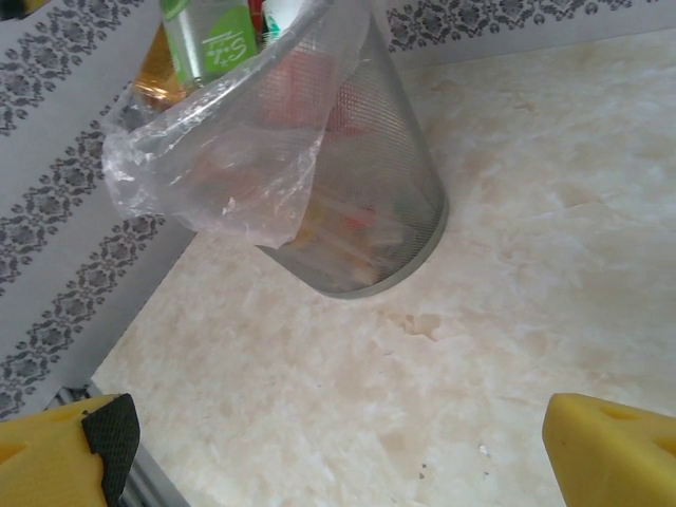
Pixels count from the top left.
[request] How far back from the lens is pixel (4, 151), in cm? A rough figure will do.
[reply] about 61 cm
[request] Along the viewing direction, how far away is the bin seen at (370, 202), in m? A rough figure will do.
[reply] about 0.38 m
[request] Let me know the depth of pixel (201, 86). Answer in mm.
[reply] about 287 mm
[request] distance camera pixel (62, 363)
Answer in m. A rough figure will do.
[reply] about 0.71 m
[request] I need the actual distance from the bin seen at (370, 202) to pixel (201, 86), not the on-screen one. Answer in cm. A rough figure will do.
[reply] about 17 cm
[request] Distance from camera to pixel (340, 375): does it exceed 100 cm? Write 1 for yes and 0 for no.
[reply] 0
